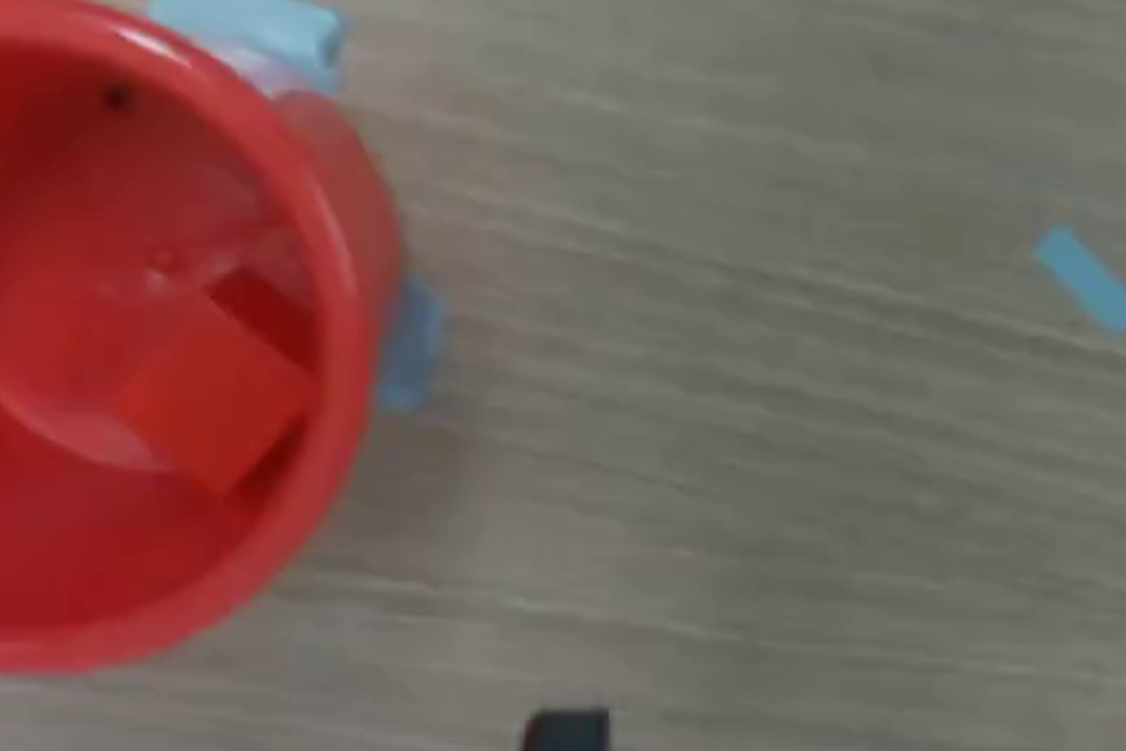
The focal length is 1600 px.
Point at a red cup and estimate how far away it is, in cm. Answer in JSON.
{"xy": [148, 248], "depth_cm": 28.5}
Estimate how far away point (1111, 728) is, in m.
0.312
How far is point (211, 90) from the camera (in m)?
0.211
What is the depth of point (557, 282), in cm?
29.5
